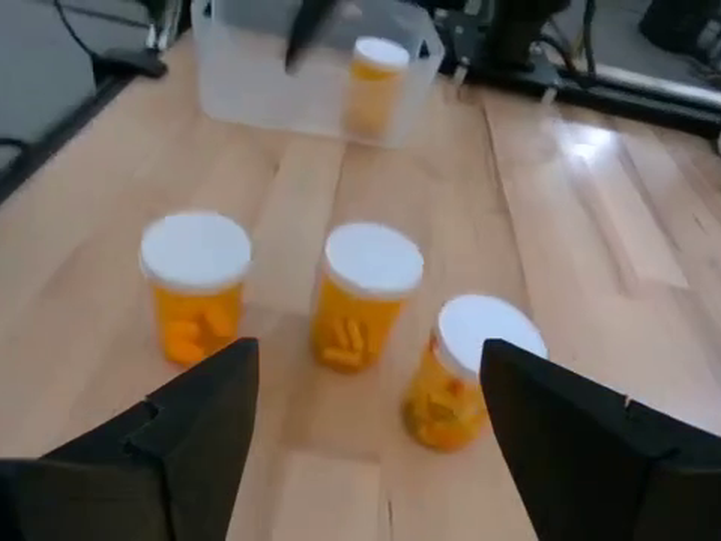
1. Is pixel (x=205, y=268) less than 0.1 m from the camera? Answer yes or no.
No.
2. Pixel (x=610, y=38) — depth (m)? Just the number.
3.918
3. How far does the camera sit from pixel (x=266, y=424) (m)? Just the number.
0.226
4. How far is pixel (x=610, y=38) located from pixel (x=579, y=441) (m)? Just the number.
4.668
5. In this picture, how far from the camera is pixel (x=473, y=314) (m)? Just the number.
0.204
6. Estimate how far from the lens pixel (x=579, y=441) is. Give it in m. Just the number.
0.074
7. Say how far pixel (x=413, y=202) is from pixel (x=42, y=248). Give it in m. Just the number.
0.251
